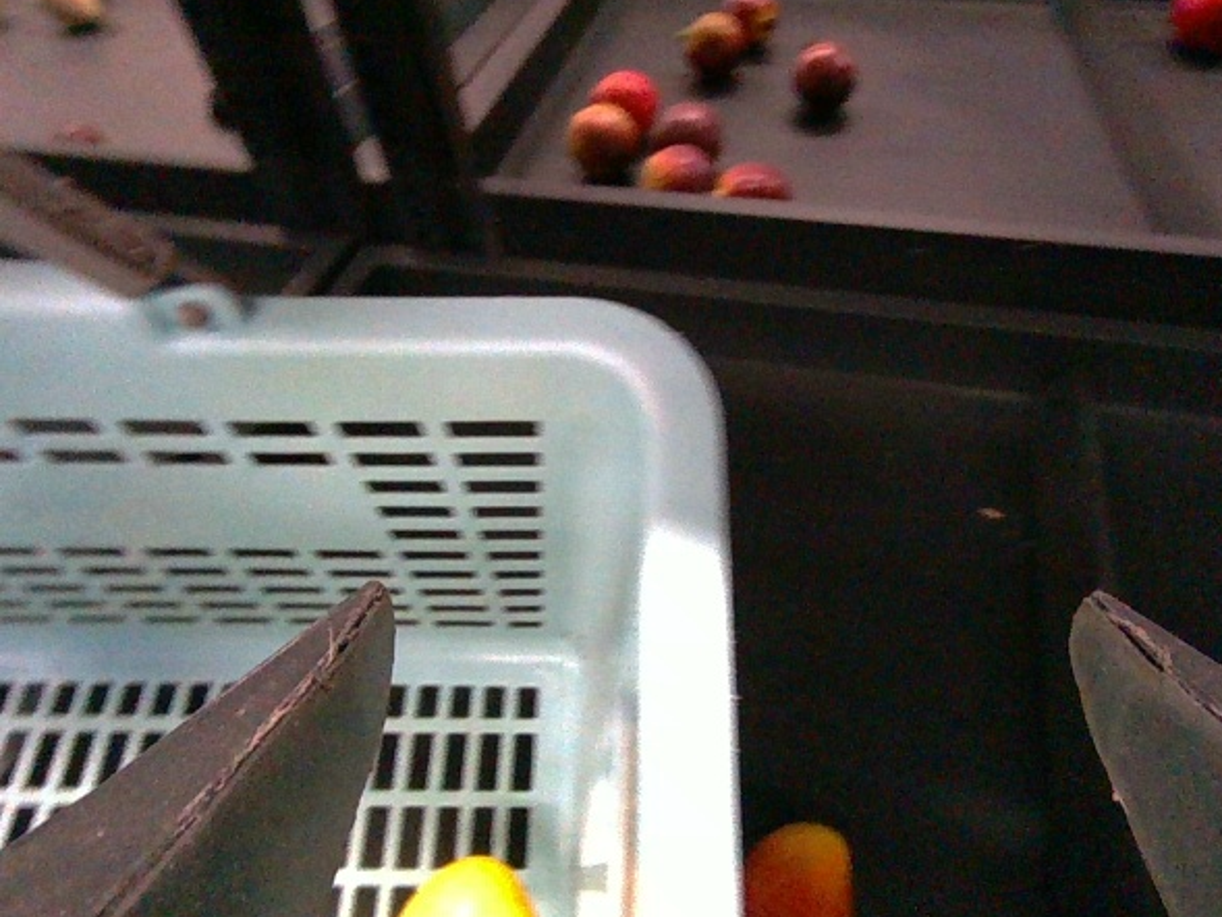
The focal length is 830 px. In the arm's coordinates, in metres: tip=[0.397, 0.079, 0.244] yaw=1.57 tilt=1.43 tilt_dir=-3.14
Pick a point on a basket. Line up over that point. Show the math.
Basket: at (685, 528)
Spot straight below the gripper: (721, 860)
Offset right in the image ≈ -0.005 m
Offset up in the image ≈ 0.064 m
Image right, in the arm's axes = (cos(yaw), sin(yaw)) = (cos(1.57), sin(1.57)) = (0.001, 1.000)
Image up, in the arm's axes = (-sin(yaw), cos(yaw)) = (-1.000, 0.001)
Move = offset right · image right + offset up · image up = -0.005 · (0.001, 1.000) + 0.064 · (-1.000, 0.001) = (-0.064, -0.005) m
Goal = tip + move = (0.397, 0.079) + (-0.064, -0.005) = (0.333, 0.074) m
Length of the move = √((-0.064)² + (-0.005)²) = 0.064 m
Lined up before moving (within 0.02 m)? 0.064 ≥ 0.02, so no
